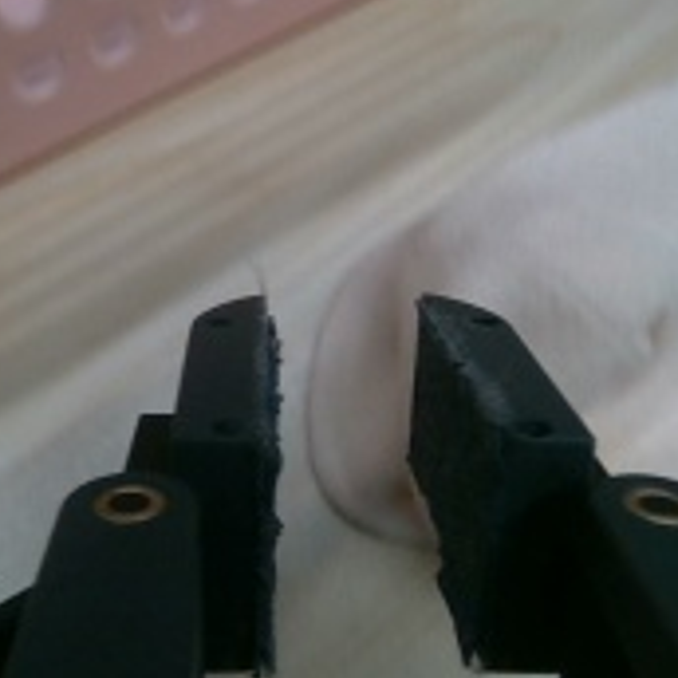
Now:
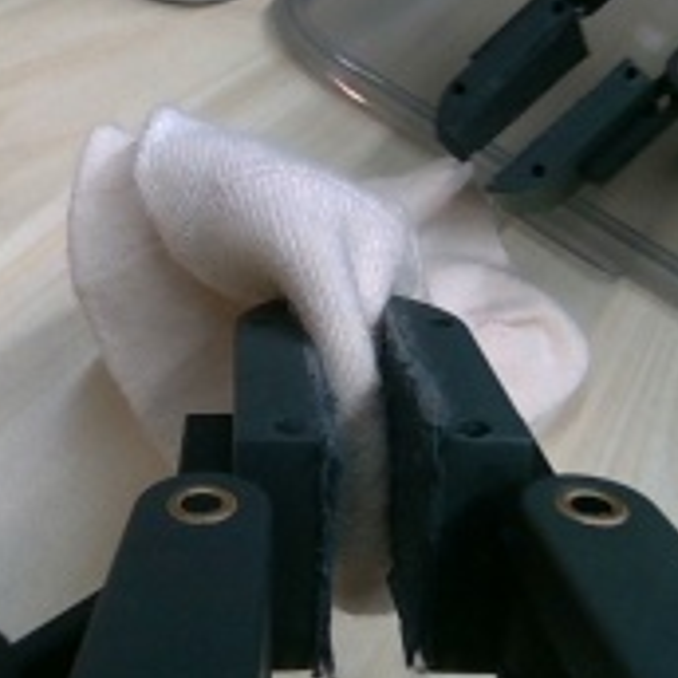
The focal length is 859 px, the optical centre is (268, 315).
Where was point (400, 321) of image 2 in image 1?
on the gripper
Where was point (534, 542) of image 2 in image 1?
on the gripper
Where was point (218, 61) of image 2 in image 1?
out of view
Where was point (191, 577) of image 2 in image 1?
on the gripper
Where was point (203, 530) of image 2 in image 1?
on the gripper
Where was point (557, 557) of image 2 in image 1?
on the gripper
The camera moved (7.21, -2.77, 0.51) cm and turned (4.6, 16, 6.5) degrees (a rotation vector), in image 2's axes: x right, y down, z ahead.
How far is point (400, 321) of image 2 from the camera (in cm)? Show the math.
Match in image 1: it moves with the camera, so can't triangulate
Estimated depth ≈ 9.5 cm
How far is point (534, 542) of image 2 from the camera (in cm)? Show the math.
Match in image 1: it moves with the camera, so can't triangulate
Estimated depth ≈ 6.6 cm
